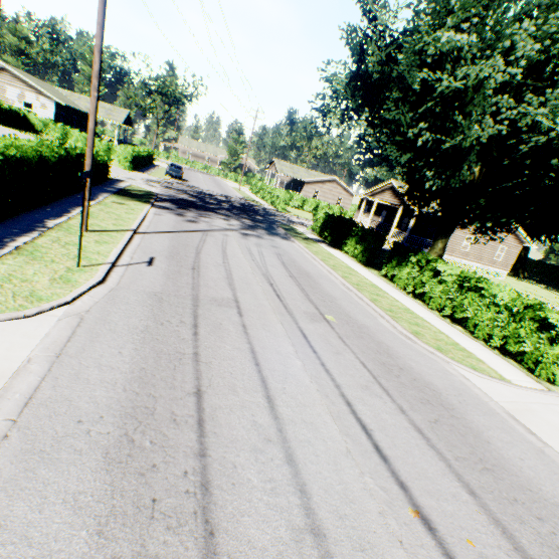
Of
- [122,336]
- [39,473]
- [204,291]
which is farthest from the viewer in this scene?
[204,291]

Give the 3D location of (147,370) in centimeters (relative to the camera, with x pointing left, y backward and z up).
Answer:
(214, -515, -148)

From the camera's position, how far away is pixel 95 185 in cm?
1907

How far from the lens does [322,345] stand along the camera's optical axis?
783 cm

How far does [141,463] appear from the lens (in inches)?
141

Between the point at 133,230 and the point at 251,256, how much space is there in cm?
480

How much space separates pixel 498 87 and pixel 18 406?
1498 centimetres

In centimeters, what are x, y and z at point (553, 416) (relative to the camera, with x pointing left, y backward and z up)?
(-659, -757, -331)

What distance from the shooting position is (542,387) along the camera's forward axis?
9063 millimetres

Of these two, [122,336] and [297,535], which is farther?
[122,336]

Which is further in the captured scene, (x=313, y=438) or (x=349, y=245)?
(x=349, y=245)

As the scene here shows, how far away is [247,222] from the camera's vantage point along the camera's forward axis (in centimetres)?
2321

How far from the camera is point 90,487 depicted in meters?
3.20

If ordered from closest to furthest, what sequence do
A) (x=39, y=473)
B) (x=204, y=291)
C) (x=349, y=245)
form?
(x=39, y=473) → (x=204, y=291) → (x=349, y=245)

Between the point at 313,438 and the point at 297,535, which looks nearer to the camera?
the point at 297,535

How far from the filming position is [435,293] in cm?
1402

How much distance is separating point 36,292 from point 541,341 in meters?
13.5

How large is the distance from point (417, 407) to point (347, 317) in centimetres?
425

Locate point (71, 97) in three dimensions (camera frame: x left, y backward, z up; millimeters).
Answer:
(31174, -49788, 27294)

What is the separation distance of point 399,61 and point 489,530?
638 inches

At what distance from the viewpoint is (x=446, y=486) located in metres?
4.57

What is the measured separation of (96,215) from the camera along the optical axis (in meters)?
12.9

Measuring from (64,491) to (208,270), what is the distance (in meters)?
8.03
